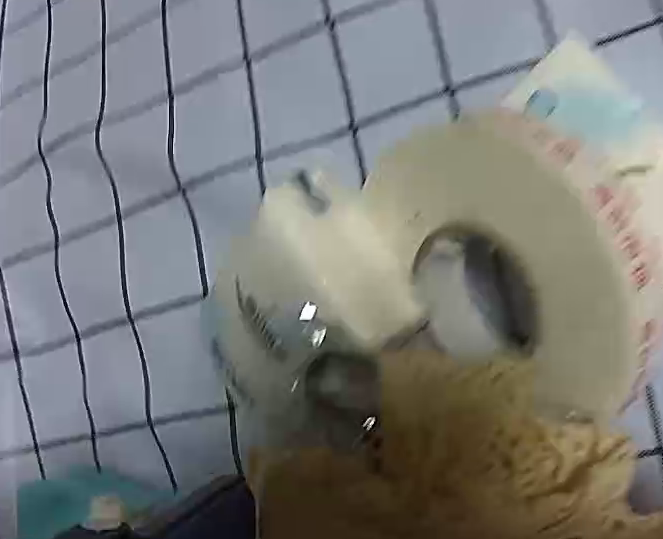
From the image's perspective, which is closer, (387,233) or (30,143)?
(387,233)

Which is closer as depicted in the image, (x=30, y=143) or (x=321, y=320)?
(x=321, y=320)

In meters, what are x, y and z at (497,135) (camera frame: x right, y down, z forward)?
(0.038, -0.032, 0.170)

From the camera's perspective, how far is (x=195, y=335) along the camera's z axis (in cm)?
26.4

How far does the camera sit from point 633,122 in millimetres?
172

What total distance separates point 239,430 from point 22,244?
0.132 meters

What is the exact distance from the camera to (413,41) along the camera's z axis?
9.29 inches

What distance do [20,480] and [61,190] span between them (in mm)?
121

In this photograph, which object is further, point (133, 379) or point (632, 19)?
point (133, 379)

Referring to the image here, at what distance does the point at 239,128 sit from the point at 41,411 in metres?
0.144

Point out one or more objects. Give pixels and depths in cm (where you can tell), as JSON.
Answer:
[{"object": "tan fuzzy toy", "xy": [491, 513]}, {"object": "tape roll", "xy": [521, 263], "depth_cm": 17.0}]

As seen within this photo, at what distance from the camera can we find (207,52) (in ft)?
0.898

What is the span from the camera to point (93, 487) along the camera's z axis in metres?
0.240

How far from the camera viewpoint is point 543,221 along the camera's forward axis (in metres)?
0.165

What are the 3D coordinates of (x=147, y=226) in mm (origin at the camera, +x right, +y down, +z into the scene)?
(-70, -16, 277)

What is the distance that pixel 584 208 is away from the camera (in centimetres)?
15.8

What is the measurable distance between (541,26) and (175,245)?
147 millimetres

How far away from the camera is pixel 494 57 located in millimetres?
222
